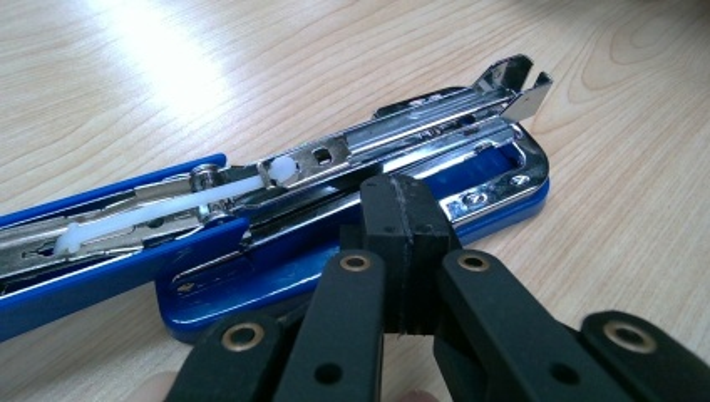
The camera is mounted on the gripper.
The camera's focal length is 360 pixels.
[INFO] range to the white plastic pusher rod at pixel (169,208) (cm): 9.2
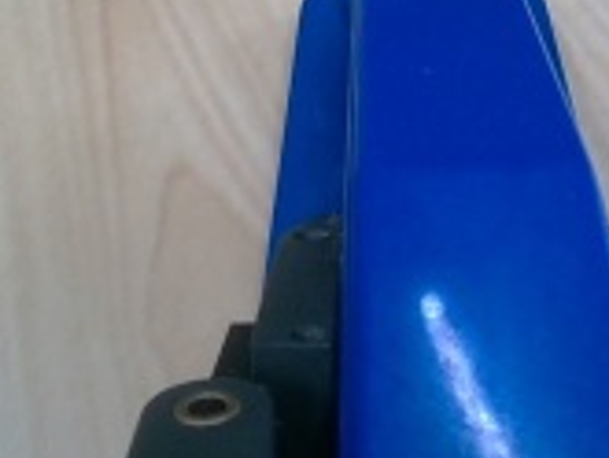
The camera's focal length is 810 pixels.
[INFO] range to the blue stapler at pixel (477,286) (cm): 7.7
